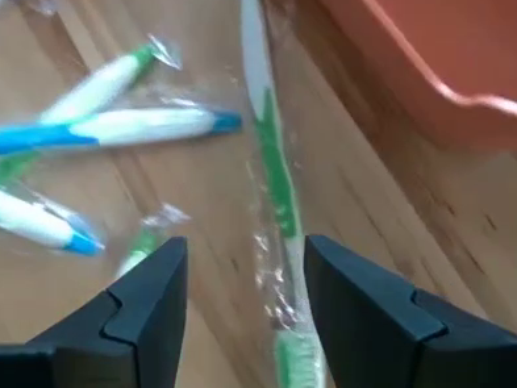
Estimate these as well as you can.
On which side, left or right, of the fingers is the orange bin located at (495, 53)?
Right, no doubt.
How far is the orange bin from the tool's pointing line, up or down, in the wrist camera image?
It's 1.7 inches up.
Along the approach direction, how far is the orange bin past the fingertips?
Around 3.1 inches to go.
